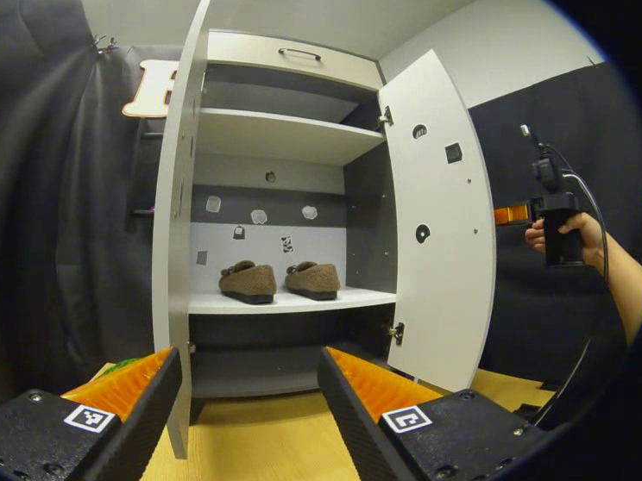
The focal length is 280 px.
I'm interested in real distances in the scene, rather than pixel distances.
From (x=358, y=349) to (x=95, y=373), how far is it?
31.28 inches

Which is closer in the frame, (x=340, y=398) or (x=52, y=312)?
(x=340, y=398)

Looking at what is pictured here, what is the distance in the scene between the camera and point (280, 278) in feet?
2.529

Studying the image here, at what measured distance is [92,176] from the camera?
1.943ft

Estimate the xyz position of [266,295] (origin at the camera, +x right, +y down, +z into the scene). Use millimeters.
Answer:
(-101, 119, 509)

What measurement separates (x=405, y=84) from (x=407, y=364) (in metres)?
0.708

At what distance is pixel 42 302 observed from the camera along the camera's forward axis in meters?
0.395

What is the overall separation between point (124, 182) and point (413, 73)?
33.53 inches

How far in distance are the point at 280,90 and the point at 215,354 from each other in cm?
81.2

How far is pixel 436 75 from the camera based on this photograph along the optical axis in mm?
436

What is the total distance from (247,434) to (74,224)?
0.764 m

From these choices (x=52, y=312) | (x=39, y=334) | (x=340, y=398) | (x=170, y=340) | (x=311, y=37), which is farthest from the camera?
(x=311, y=37)

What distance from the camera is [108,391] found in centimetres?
7.0

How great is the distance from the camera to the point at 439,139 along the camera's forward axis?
18.82 inches

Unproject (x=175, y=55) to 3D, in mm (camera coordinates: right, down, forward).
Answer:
(-477, -787, 693)

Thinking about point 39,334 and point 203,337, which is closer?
point 39,334

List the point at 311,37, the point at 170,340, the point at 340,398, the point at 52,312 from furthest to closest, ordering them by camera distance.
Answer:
the point at 311,37 → the point at 52,312 → the point at 170,340 → the point at 340,398

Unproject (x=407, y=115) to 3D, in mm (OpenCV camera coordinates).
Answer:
(217, -314, 552)

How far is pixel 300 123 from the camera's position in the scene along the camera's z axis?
0.568 m

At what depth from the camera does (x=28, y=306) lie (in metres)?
0.330

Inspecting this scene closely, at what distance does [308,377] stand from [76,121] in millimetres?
1066

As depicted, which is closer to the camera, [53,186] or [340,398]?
[340,398]

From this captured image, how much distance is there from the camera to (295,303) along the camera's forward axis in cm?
53.1
